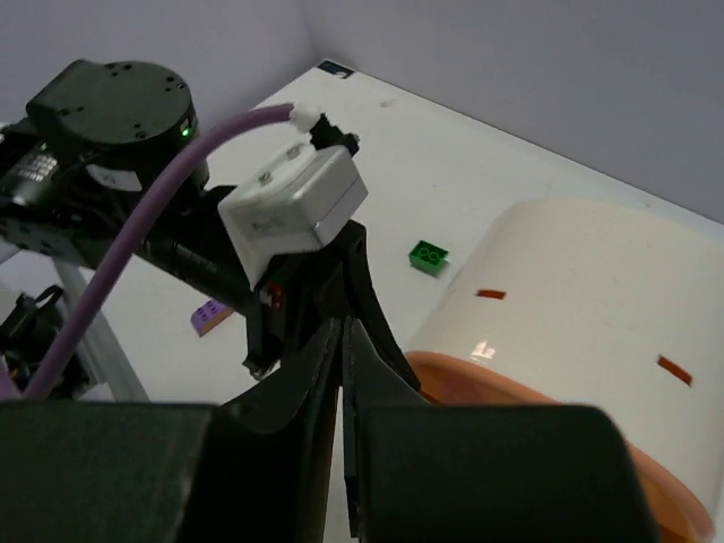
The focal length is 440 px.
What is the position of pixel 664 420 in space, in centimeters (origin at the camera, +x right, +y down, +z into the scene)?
(16.3, 7.7, 23.6)

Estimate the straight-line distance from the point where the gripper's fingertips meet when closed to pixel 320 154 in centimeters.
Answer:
8.0

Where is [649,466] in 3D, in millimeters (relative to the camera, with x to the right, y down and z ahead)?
(148, 97, 225)

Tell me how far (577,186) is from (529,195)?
6.9 cm

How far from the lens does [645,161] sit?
59.4 centimetres

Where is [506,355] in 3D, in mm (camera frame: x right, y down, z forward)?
(89, 48, 273)

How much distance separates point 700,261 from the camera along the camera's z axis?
0.290 m

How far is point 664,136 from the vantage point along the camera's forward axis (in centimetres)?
55.4

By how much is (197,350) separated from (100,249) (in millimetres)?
417

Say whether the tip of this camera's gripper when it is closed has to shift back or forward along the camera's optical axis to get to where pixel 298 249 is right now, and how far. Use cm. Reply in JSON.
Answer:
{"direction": "forward", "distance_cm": 4.7}

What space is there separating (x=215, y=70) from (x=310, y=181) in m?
0.913

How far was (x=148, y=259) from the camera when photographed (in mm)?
264

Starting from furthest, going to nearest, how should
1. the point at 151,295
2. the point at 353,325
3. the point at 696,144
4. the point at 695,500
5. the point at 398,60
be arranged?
the point at 398,60 → the point at 151,295 → the point at 696,144 → the point at 695,500 → the point at 353,325

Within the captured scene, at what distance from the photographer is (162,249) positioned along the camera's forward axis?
0.249 m

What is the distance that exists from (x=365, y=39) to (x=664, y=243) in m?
0.777

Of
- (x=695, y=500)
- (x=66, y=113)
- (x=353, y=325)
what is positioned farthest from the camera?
(x=695, y=500)

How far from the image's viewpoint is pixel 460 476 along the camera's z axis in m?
0.030

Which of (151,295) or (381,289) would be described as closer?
(381,289)

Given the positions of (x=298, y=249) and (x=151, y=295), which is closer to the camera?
(x=298, y=249)

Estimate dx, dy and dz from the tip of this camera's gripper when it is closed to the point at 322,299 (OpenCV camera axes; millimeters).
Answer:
(-13, -6, 71)

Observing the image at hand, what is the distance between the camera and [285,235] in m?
0.192

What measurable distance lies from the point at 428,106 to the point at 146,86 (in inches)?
28.50

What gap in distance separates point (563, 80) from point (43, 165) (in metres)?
0.624

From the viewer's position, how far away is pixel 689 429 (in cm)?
23.6

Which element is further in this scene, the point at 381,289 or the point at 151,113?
the point at 381,289

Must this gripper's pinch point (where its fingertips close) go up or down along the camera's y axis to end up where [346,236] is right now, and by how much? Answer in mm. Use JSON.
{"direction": "up", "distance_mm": 38}

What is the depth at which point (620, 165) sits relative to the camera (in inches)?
24.68
